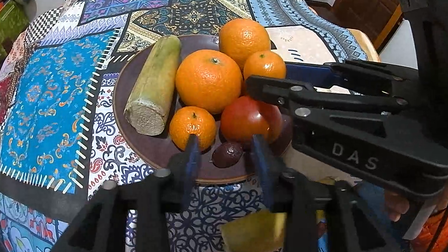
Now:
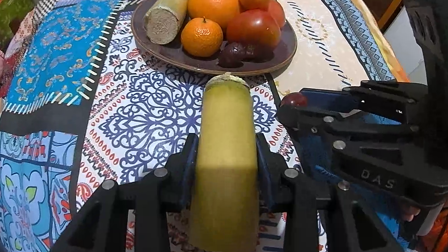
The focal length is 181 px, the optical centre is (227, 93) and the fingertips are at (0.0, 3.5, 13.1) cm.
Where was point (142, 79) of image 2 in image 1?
[133, 174]
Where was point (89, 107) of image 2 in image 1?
[85, 197]
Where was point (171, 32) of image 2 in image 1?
[157, 128]
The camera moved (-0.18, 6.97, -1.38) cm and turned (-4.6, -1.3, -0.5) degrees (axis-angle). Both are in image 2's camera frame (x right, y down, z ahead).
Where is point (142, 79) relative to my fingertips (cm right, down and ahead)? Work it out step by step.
Match in image 1: (133, 174)
Lens distortion: too large to triangulate
Estimated depth ~ 14.9 cm
Right of the camera ~ -7.6 cm
Down from the camera ~ -1.2 cm
From the fingertips = (right, down, depth) - fingertips = (-7.6, -1.2, 14.9) - (0.0, 3.5, 13.1) = (-7.6, -4.7, 1.8) cm
If I closed now, would that point be between the fingertips? no
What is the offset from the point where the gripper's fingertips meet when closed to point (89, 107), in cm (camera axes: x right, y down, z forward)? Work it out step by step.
Match in image 1: (85, 197)
Lens distortion: too large to triangulate
Estimated depth ~ 12.4 cm
Right of the camera ~ -12.1 cm
Down from the camera ~ 1.2 cm
From the fingertips = (right, down, depth) - fingertips = (-12.1, 1.2, 12.4) - (0.0, 3.5, 13.1) = (-12.1, -2.3, -0.7) cm
If I closed now, would that point be between the fingertips? no
